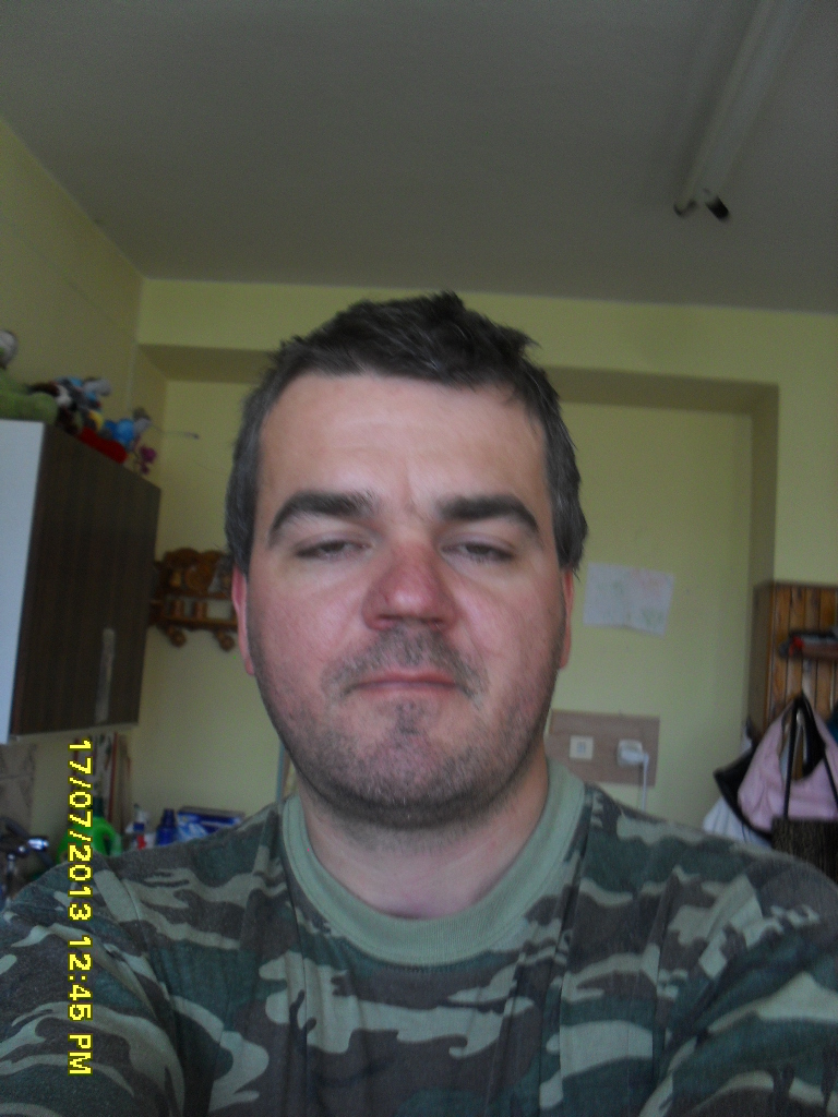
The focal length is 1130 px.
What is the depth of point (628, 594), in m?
3.966
